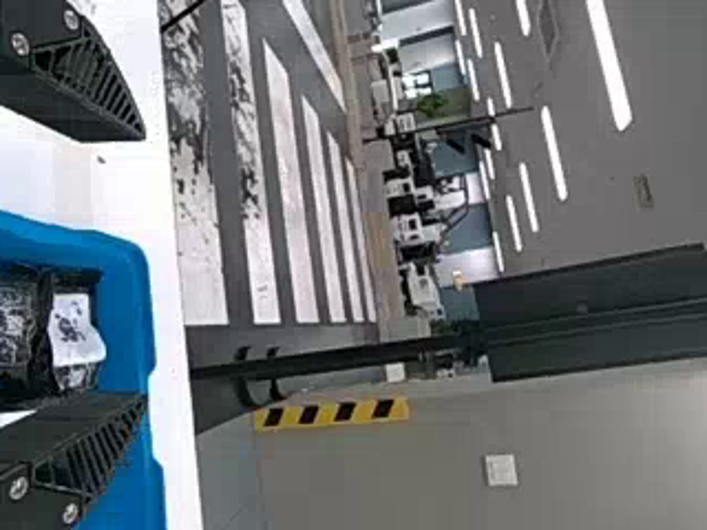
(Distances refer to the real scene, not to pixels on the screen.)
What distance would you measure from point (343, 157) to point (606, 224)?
2.967 meters

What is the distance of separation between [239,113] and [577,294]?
2266 mm

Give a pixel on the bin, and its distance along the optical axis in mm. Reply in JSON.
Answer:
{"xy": [131, 288], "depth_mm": 428}

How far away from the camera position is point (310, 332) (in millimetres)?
3553

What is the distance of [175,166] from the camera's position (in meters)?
2.106

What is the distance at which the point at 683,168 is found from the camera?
3.291 m

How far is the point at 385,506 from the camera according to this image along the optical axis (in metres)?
2.223

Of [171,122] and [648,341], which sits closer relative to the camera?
[648,341]

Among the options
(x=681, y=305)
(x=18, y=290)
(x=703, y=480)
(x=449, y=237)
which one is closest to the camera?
(x=18, y=290)

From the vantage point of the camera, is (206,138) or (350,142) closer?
(206,138)

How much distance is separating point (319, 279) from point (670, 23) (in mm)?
2961

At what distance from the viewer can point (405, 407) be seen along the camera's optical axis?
7.393ft

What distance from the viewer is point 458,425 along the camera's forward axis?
2.191 m

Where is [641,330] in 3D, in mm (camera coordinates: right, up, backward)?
(862, -196, -1505)

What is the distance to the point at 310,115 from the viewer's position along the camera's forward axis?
4701mm

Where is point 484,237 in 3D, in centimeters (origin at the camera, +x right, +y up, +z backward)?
(210.8, 45.1, -797.2)

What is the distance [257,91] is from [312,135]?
4.489 feet

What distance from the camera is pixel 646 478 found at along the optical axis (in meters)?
2.009
